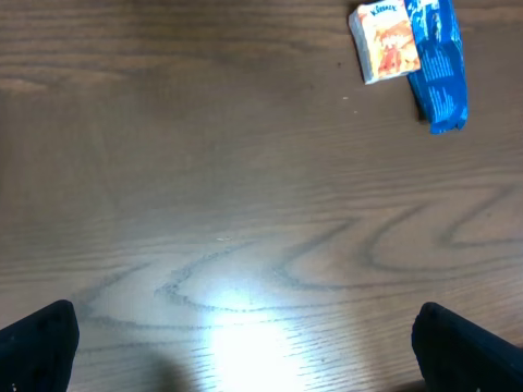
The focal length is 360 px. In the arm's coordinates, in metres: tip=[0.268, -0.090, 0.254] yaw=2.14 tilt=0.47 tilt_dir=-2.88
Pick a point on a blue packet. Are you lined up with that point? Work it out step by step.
Blue packet: pixel (438, 82)
Where the gripper would land: (202, 227)
Error right in the image: about 0.232 m
Error up in the image: about 0.149 m
Image right, in the arm's axes = (cos(yaw), sin(yaw)) = (cos(2.14), sin(2.14)) = (-0.539, 0.842)
Image up, in the arm's axes = (-sin(yaw), cos(yaw)) = (-0.842, -0.539)
Move = error right * image right + error up * image up = 0.232 * (-0.539, 0.842) + 0.149 * (-0.842, -0.539) = (-0.251, 0.115) m
Target = tip + move = (0.268, -0.090) + (-0.251, 0.115) = (0.017, 0.025) m
Distance to move = sqrt((-0.251)^2 + 0.115^2) = 0.276 m
Lined up (within 0.02 m)? 0.276 >= 0.02, so no
